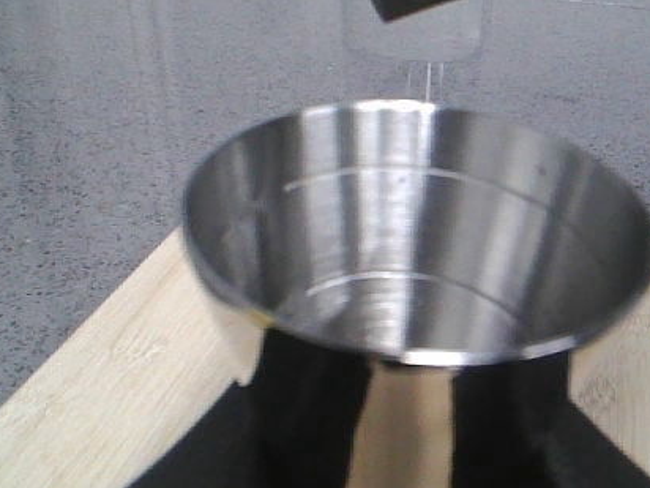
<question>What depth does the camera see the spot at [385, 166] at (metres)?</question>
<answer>0.095 metres</answer>
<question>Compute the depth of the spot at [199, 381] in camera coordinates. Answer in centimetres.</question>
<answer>28.5 centimetres</answer>
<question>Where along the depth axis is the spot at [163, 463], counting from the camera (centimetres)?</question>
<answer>8.3 centimetres</answer>
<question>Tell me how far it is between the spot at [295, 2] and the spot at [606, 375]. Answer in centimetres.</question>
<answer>51.9 centimetres</answer>
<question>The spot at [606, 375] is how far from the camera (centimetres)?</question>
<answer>28.3 centimetres</answer>
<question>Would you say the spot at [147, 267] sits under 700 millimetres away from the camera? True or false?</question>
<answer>true</answer>
